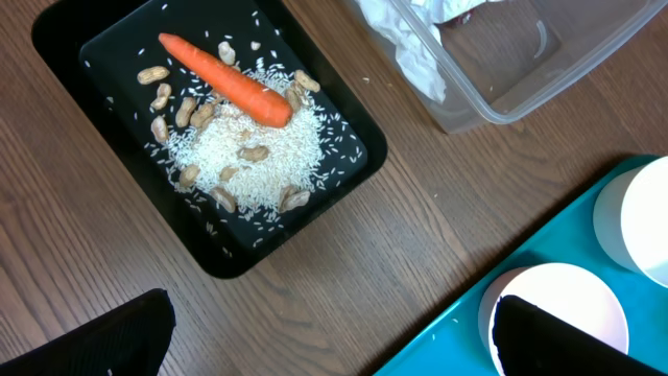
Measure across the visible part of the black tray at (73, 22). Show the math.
Real size ≈ 19.2 cm
Edge pixels: (121, 159), (298, 25)
Size in pixels = sqrt((298 - 121)^2 + (159 - 25)^2) = 222 px
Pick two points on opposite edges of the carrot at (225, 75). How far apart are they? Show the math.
Real size ≈ 13.0 cm
Edge pixels: (170, 34), (287, 122)
Size in pixels = sqrt((287 - 170)^2 + (122 - 34)^2) = 146 px
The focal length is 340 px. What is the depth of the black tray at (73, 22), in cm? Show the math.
Depth = focal length * real size / size in pixels = 340 * 19.2 / 222 = 29.4 cm
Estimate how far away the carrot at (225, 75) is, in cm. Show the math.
Depth = focal length * real size / size in pixels = 340 * 13.0 / 146 = 30.3 cm
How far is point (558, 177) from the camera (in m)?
0.34
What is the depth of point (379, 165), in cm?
30.4
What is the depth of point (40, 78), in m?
0.31
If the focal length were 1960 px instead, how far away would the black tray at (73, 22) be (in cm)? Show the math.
Depth = focal length * real size / size in pixels = 1960 * 19.2 / 222 = 169.5 cm
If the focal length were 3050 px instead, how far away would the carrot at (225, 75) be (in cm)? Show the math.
Depth = focal length * real size / size in pixels = 3050 * 13.0 / 146 = 271.6 cm
